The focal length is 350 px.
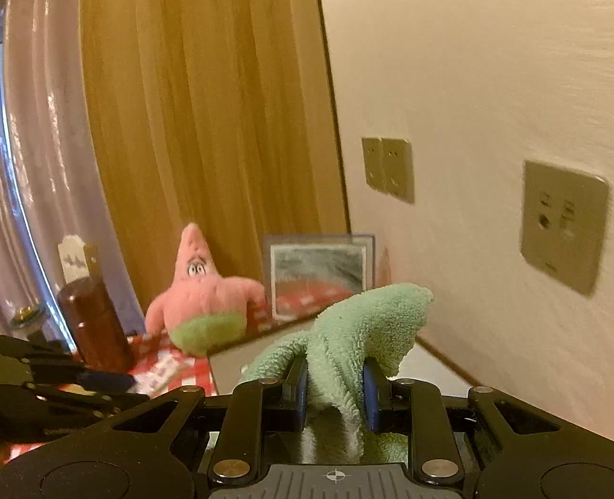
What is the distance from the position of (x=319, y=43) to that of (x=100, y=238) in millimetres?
1296

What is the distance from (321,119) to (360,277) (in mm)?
336

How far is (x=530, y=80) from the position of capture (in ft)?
0.700

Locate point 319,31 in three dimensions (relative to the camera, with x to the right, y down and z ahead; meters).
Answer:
(0.017, -0.452, 0.634)

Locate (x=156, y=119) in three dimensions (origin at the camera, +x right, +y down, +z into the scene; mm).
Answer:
(-297, -259, 622)

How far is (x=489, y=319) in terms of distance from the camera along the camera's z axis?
34.2cm

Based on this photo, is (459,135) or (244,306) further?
(244,306)

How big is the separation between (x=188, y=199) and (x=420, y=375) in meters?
0.538

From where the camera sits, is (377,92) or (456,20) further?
(377,92)

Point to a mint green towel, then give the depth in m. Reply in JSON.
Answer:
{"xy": [365, 328], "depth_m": 0.129}

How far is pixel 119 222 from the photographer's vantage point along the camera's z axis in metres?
0.666

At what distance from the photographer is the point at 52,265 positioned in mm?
1403

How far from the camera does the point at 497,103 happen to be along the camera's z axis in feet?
0.854

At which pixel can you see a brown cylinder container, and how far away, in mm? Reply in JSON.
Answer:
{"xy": [94, 328], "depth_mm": 566}

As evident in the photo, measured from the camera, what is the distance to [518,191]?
0.861 ft

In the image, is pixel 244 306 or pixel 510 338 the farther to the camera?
pixel 244 306

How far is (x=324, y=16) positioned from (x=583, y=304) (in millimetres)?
690

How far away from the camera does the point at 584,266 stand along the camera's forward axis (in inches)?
7.86

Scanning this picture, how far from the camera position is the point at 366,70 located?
0.511m
